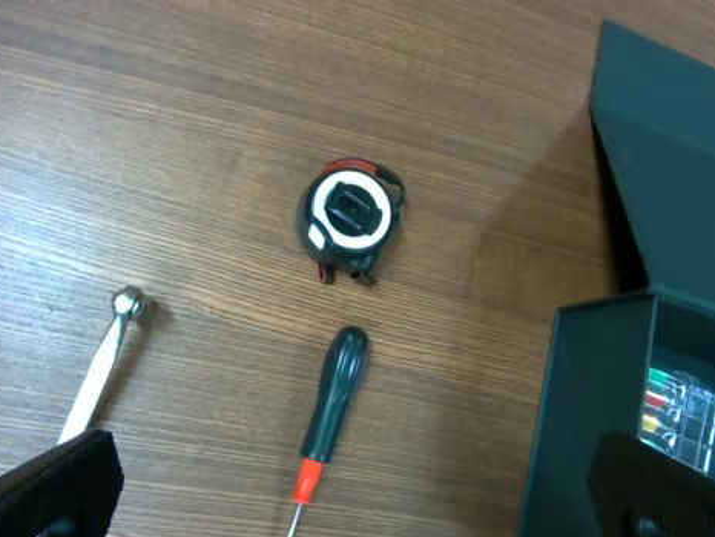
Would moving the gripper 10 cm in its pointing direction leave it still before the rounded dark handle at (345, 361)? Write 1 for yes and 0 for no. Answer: 1
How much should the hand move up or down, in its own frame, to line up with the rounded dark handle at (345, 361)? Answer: 9.2 cm down
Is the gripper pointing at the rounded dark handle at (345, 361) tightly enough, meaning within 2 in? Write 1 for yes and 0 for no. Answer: 0
